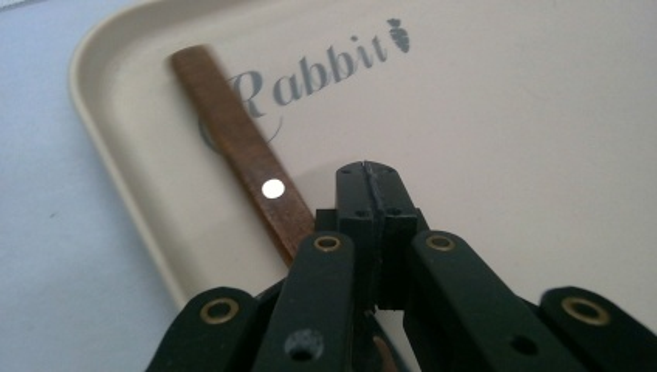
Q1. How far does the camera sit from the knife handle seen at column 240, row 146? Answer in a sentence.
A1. From where the picture was taken, the knife handle seen at column 240, row 146 is about 11.2 centimetres away.

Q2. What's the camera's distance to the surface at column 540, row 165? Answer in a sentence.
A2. In this image, the depth of the surface at column 540, row 165 is roughly 13.5 centimetres.

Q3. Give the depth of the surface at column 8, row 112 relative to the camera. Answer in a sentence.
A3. Seen from the camera, the surface at column 8, row 112 lies at a depth of 11.2 centimetres.

